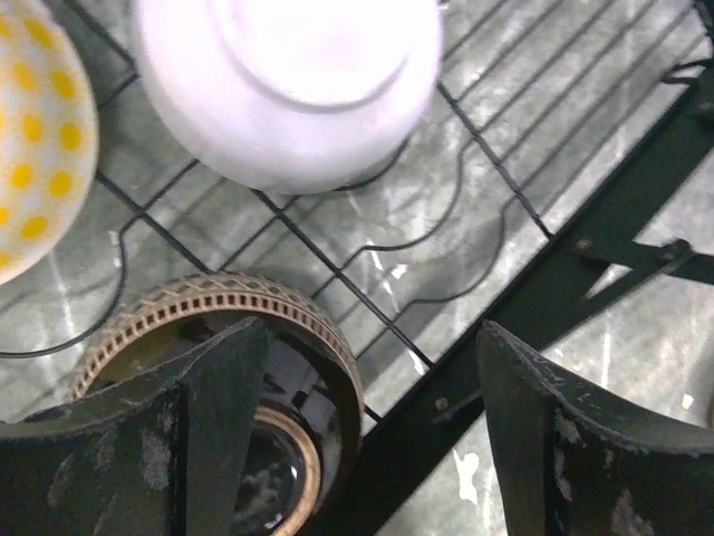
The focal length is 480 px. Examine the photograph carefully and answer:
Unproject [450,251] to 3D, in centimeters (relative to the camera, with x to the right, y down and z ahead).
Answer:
(4.9, -0.8, 25.1)

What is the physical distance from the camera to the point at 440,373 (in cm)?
21.9

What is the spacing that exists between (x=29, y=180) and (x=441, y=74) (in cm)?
17.7

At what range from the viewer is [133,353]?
166 mm

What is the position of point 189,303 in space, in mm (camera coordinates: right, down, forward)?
(-58, 12, 171)

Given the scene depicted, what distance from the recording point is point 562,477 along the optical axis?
7.3 cm

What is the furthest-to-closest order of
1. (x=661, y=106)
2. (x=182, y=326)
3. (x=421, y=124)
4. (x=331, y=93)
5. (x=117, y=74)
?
1. (x=661, y=106)
2. (x=421, y=124)
3. (x=117, y=74)
4. (x=182, y=326)
5. (x=331, y=93)

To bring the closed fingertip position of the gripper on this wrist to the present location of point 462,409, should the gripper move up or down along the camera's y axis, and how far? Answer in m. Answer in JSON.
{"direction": "down", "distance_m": 0.039}

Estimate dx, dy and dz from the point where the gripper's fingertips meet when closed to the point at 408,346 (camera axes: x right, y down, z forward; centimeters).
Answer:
(2.3, 2.3, 10.4)

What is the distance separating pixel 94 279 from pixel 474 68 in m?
0.201

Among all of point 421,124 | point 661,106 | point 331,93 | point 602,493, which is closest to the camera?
point 602,493

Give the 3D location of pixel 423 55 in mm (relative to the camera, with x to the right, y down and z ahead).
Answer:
(22, -71, 159)

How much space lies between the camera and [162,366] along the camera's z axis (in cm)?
10.4

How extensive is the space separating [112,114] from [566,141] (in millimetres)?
224

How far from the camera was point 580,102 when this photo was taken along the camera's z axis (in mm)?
260

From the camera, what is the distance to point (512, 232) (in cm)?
26.1

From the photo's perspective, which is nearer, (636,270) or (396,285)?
(636,270)

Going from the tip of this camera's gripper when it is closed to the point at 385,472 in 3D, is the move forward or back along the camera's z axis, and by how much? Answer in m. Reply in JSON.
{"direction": "forward", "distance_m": 0.051}

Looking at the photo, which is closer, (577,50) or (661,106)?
(577,50)

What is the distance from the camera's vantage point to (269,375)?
171 mm

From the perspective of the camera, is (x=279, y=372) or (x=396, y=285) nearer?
(x=279, y=372)

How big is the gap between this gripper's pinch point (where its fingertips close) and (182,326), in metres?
0.067

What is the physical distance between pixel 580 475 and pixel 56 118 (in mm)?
173

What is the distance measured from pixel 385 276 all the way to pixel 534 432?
6.27 inches

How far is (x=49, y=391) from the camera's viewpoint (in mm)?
209

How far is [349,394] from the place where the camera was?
0.617ft
